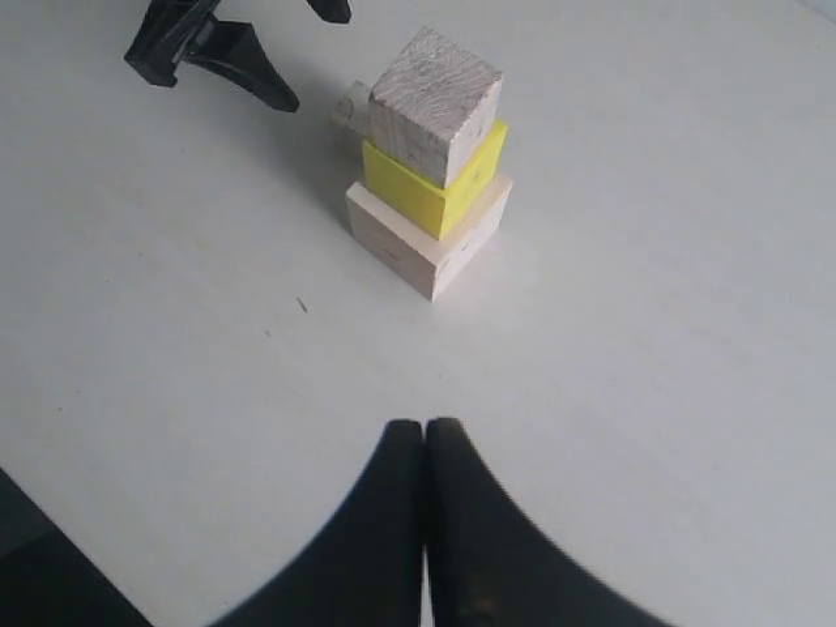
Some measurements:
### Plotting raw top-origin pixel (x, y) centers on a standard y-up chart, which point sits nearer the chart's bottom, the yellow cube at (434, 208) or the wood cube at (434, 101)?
the wood cube

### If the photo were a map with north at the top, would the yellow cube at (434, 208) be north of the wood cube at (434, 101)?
no

